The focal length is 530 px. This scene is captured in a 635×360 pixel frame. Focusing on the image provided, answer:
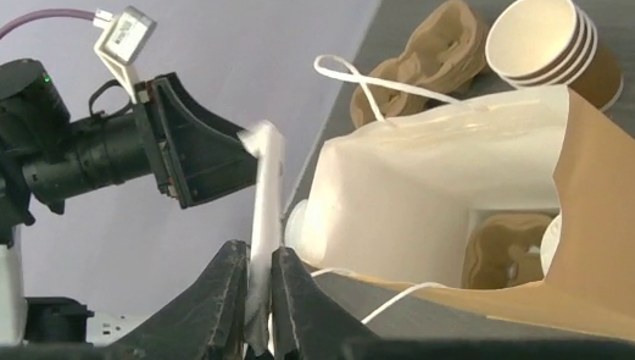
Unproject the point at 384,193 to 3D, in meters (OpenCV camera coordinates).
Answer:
(0.060, 0.012, 0.493)

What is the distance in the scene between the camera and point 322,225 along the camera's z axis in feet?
1.501

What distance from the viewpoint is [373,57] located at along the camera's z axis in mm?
908

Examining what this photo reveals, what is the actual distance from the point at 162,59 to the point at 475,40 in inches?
19.14

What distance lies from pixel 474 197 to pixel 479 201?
1.4 centimetres

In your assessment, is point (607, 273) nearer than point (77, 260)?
Yes

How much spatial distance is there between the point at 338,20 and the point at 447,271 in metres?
0.595

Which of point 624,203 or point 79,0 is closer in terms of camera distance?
point 624,203

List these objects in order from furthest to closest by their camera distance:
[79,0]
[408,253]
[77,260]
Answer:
[77,260], [79,0], [408,253]

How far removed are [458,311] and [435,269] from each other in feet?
0.367

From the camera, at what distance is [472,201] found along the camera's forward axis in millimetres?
558

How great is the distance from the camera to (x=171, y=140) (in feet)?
1.290

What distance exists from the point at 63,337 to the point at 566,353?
666 mm

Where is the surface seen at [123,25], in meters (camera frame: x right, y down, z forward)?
(-0.153, -0.122, 0.403)

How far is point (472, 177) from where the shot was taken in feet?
1.599

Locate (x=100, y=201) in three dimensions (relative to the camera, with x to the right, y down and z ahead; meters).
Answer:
(-0.363, 0.037, 0.852)

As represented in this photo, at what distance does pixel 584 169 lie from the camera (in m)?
0.311

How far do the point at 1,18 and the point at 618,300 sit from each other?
0.796m

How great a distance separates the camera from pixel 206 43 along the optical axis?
0.876 meters

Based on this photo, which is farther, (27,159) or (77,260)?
(77,260)

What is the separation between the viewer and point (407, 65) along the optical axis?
2.364ft

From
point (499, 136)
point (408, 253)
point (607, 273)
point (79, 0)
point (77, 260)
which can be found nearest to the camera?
point (607, 273)

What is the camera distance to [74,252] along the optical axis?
85.2 centimetres
